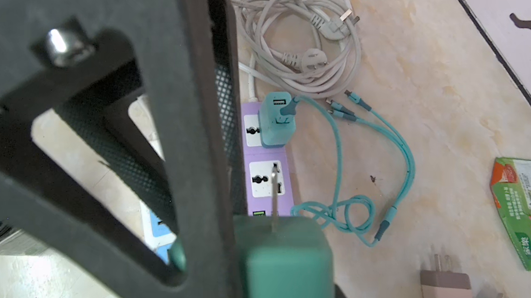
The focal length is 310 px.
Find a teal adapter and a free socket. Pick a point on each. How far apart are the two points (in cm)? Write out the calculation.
Teal adapter: pixel (275, 120), depth ≈ 29.2 cm
Free socket: pixel (259, 178), depth ≈ 31.7 cm
Gap across the image ≈ 5.7 cm
Depth gap = 31.7 − 29.2 = 2.5 cm
Straight-line distance = √(gap across the image² + depth gap²) = √(5.7² + 2.5²) = 6.2 cm
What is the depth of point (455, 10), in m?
0.499
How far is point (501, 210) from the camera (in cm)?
38.2
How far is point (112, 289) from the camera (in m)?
0.066
